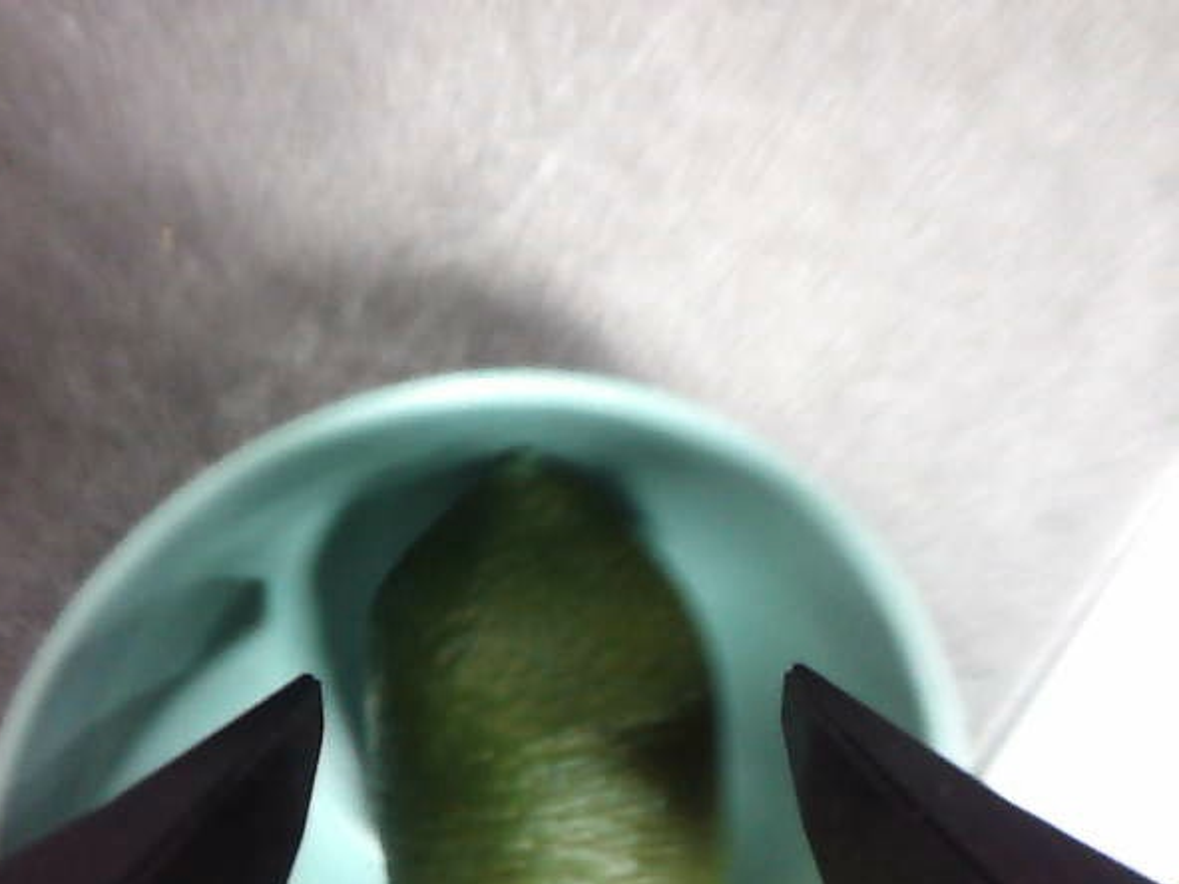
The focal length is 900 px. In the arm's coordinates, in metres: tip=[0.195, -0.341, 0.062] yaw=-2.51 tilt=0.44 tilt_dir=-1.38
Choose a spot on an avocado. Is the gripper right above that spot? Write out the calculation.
Avocado: pixel (542, 739)
Spot straight below the gripper: (563, 696)
Gap right in the image: about -0.005 m
Gap up in the image: about -0.004 m
Image right, in the arm's axes = (cos(yaw), sin(yaw)) = (cos(-2.51), sin(-2.51)) = (-0.807, -0.590)
Image up, in the arm's axes = (-sin(yaw), cos(yaw)) = (0.590, -0.807)
Move = gap right * image right + gap up * image up = -0.005 * (-0.807, -0.590) + (-0.004) * (0.590, -0.807) = (0.002, 0.006) m
Goal = tip + move = (0.195, -0.341) + (0.002, 0.006) = (0.197, -0.335) m
Length of the move = sqrt(0.002^2 + 0.006^2) = 0.006 m
Lined up (within 0.02 m)? 0.006 < 0.02, so yes
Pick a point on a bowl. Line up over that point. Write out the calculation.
Bowl: pixel (801, 518)
Spot straight below the gripper: (563, 696)
Gap right in the image: about 0.033 m
Gap up in the image: about 0.024 m
Image right, in the arm's axes = (cos(yaw), sin(yaw)) = (cos(-2.51), sin(-2.51)) = (-0.807, -0.590)
Image up, in the arm's axes = (-sin(yaw), cos(yaw)) = (0.590, -0.807)
Move = gap right * image right + gap up * image up = 0.033 * (-0.807, -0.590) + 0.024 * (0.590, -0.807) = (-0.012, -0.039) m
Goal = tip + move = (0.195, -0.341) + (-0.012, -0.039) = (0.183, -0.380) m
Length of the move = sqrt((-0.012)^2 + (-0.039)^2) = 0.041 m
Lined up already (within 0.02 m)? 0.041 >= 0.02, so no
